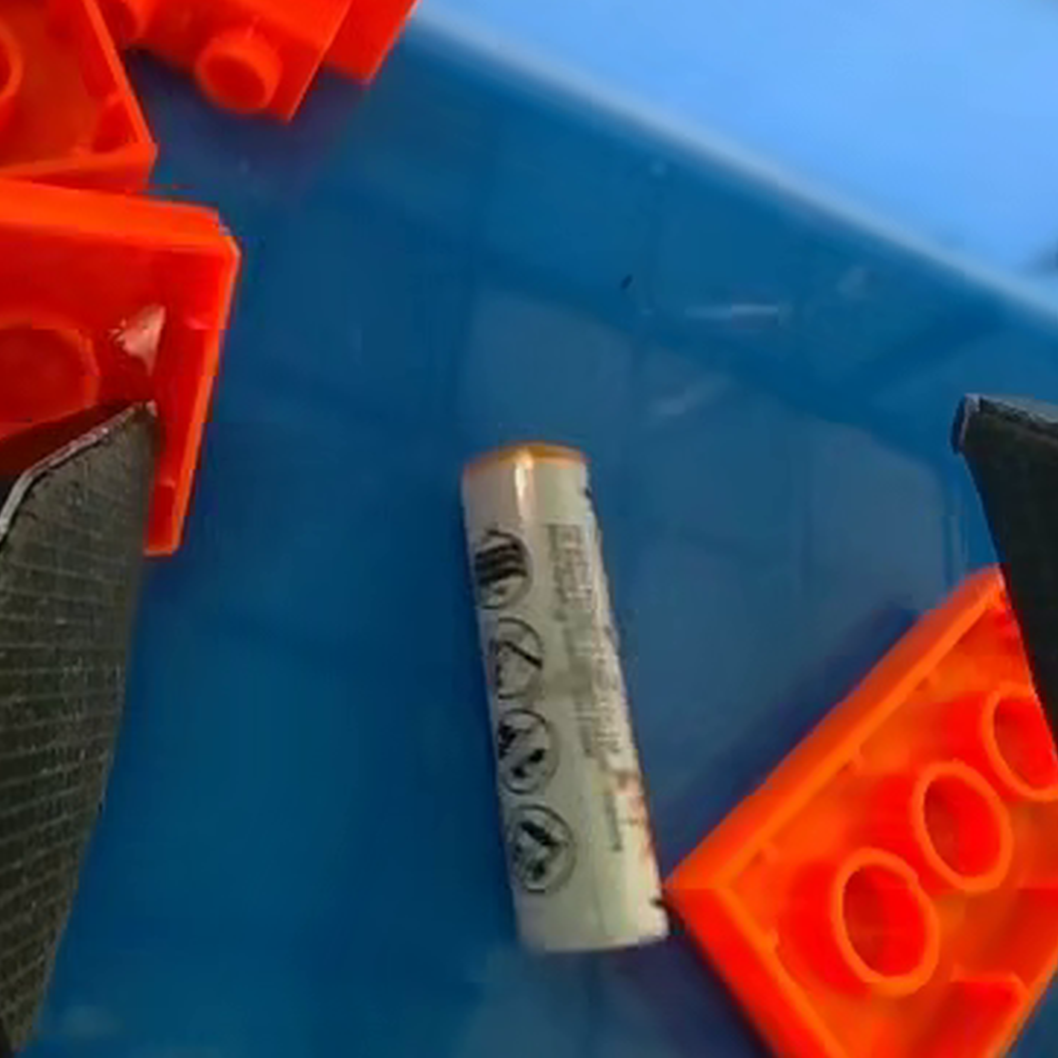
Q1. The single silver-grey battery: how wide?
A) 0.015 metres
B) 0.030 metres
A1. A)

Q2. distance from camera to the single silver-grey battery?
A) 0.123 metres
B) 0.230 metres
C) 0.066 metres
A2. A)

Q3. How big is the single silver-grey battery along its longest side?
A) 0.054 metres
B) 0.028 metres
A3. A)

